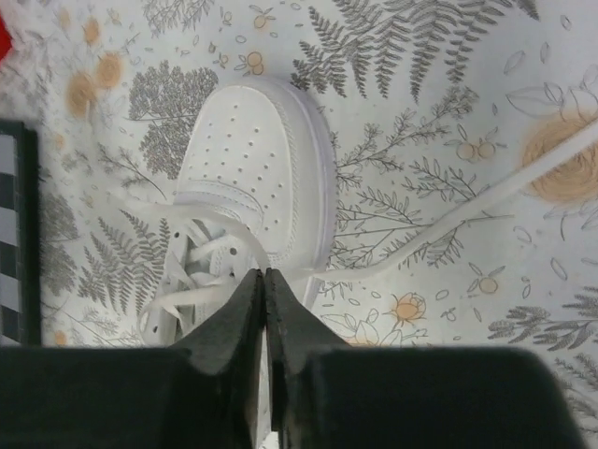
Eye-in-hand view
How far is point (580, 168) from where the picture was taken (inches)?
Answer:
It's roughly 8.5 in from the lens.
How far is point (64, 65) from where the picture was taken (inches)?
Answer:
It's roughly 13.8 in from the lens.
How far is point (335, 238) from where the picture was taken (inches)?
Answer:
It's roughly 10.7 in from the lens.
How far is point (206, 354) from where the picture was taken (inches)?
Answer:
It's roughly 2.9 in from the lens.
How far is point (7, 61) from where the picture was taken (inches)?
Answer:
It's roughly 15.0 in from the lens.
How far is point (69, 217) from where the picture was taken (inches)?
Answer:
It's roughly 14.7 in from the lens.
